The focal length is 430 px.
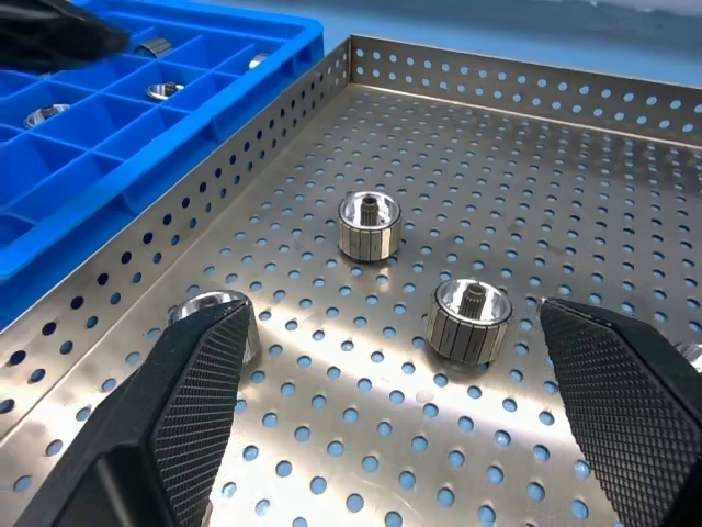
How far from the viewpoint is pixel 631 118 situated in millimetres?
352

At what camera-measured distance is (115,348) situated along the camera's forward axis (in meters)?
0.221

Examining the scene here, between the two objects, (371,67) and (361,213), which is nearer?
(361,213)

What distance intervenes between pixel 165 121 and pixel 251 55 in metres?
0.124

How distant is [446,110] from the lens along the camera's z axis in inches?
15.40

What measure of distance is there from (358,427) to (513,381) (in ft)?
0.259

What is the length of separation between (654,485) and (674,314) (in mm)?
218

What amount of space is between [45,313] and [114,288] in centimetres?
3.6

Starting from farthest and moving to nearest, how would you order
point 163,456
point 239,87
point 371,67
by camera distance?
point 371,67
point 239,87
point 163,456

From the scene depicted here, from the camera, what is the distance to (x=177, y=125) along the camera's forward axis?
0.833 feet

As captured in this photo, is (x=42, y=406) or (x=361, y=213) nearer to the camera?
(x=42, y=406)

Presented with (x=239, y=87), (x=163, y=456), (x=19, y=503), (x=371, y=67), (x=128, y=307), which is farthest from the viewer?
(x=371, y=67)

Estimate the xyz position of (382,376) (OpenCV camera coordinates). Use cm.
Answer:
(1.9, 5.5, 21.1)

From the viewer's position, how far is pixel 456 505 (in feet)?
0.564

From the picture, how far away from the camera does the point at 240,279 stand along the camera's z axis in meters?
0.253

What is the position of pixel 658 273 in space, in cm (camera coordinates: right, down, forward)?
(19.2, 0.6, 26.0)

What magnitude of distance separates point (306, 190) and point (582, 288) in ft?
0.620

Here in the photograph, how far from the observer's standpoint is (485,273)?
25.7 centimetres

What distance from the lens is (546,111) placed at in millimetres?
375

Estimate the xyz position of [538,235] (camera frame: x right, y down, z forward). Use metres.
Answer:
(0.126, -0.018, 0.279)

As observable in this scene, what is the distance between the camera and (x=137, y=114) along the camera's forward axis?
0.319 m

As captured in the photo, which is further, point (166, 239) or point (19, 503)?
point (166, 239)

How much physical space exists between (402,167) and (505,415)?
0.649 feet
